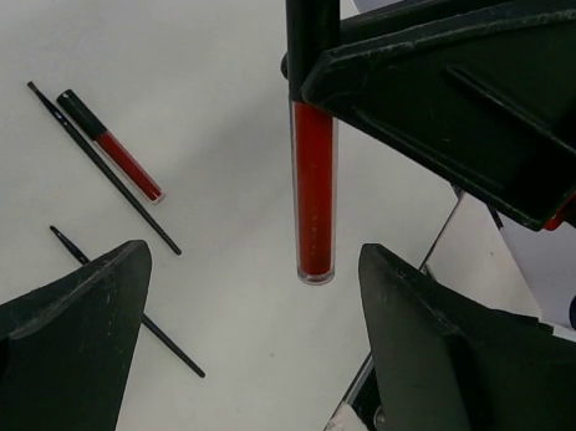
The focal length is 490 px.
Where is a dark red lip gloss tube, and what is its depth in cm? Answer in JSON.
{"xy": [69, 101], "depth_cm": 33.3}
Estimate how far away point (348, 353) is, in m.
0.478
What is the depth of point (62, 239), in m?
0.322
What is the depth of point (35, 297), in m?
0.097
